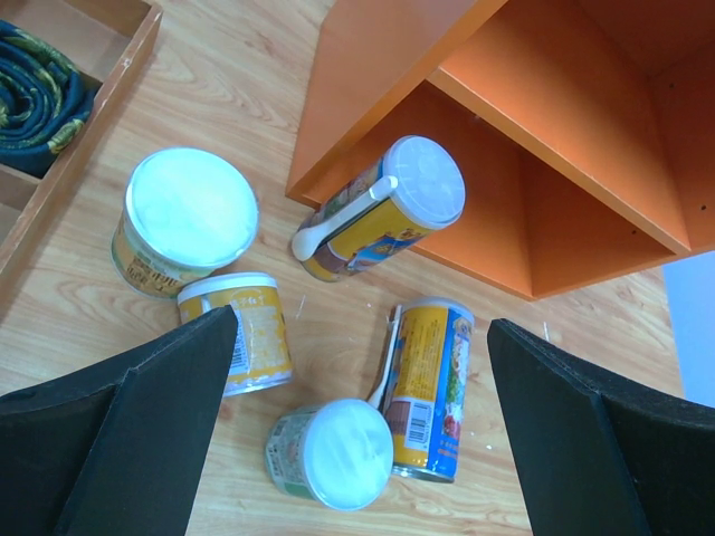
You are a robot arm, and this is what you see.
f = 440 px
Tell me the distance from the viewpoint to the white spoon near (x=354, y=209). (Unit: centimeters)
30.2 cm.
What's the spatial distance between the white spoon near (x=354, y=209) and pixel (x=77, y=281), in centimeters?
18.8 cm.
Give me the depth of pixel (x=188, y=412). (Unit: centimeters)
11.3 cm.
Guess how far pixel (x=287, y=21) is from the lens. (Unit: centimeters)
46.0 cm.
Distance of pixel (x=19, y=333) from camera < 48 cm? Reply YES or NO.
YES.
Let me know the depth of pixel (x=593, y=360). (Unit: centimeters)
60.1 cm.
